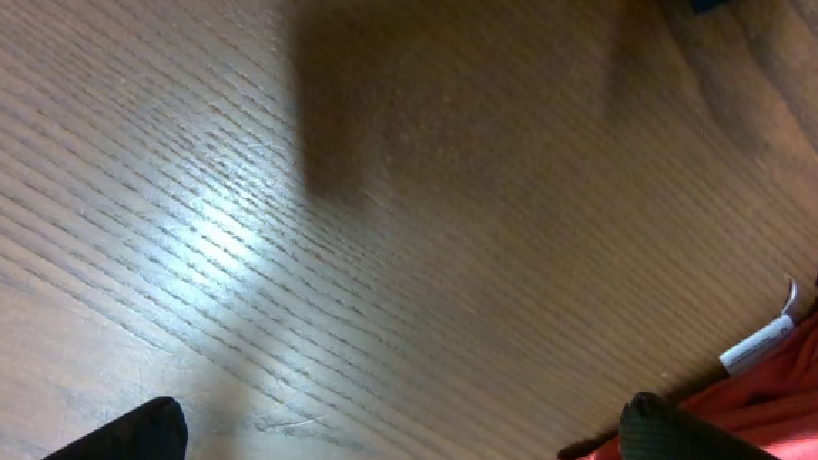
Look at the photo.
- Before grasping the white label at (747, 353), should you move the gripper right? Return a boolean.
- true
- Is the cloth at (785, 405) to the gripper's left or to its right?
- right
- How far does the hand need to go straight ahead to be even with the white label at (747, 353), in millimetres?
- around 88 millimetres
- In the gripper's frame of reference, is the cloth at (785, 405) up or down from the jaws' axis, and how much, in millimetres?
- down: 72 millimetres
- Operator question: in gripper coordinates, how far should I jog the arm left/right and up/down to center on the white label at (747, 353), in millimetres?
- right: 148 millimetres, down: 52 millimetres
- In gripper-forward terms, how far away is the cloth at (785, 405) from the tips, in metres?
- around 0.078 metres
